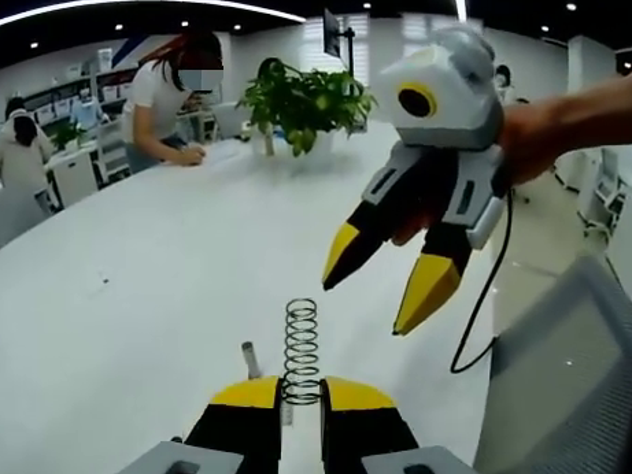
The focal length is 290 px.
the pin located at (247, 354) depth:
0.251 m
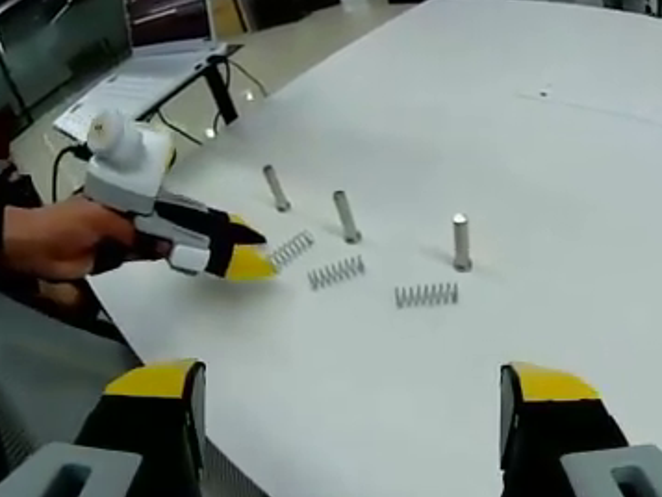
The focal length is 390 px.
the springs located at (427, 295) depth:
0.316 m
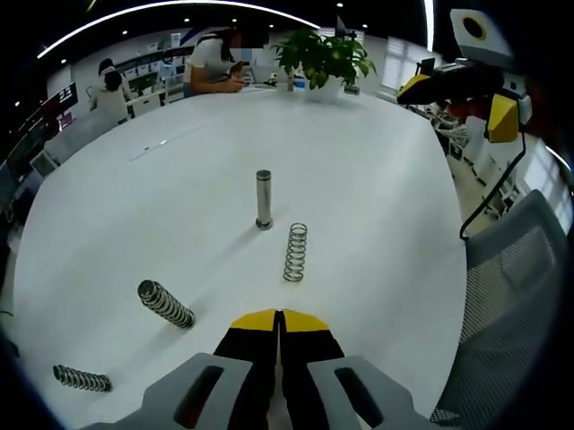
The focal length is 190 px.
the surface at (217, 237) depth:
0.170 m
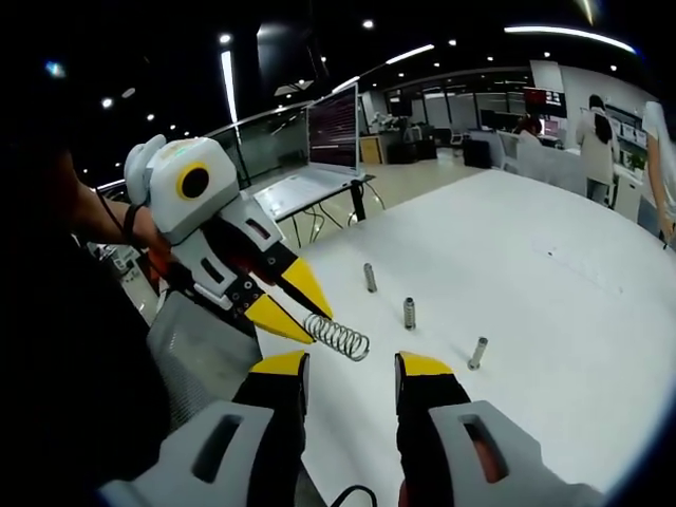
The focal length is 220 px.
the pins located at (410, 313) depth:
0.292 m
